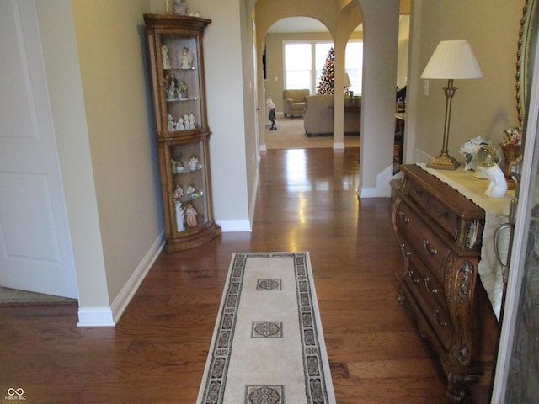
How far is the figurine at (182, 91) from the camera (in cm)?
363.3
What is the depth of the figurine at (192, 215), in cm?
382.8
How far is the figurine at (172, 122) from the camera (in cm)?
356.2
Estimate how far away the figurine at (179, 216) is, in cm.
371.7
